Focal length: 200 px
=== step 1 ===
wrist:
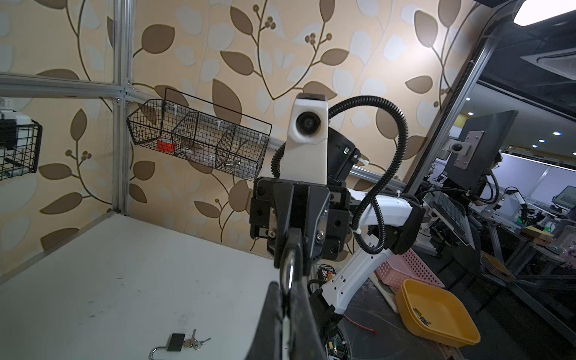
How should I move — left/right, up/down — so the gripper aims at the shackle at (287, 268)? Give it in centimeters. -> right by 0.1 and up by 0.2
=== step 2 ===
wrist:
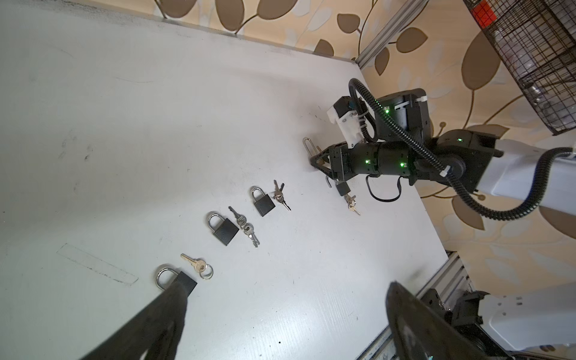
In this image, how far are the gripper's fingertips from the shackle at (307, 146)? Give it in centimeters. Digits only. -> 42.1
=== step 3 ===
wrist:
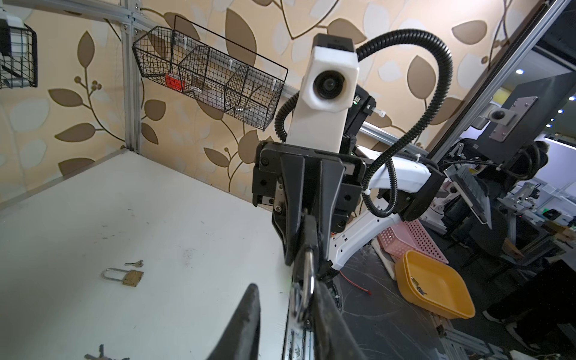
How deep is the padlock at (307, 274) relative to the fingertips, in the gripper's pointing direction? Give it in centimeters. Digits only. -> 0.7
